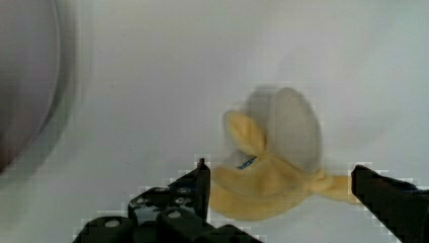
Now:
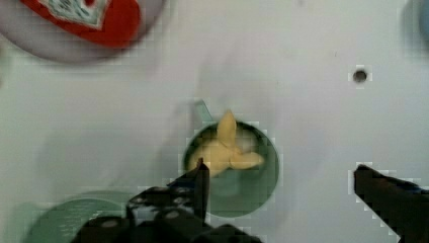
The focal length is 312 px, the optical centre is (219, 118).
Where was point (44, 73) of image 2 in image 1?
out of view
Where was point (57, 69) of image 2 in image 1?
out of view
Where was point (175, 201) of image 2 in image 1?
on the gripper
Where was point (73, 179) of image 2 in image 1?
out of view
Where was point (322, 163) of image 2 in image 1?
out of view
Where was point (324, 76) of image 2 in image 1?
out of view
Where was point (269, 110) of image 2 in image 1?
out of view
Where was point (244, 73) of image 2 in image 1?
out of view
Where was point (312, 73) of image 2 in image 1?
out of view
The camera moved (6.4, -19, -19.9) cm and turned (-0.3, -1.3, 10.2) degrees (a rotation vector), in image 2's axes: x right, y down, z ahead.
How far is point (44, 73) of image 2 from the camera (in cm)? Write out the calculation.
Same point in image 1: out of view, so can't triangulate
Depth by eye: about 43.3 cm
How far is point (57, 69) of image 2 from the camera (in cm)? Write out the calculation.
Same point in image 1: out of view, so can't triangulate
Depth by eye: about 43.2 cm
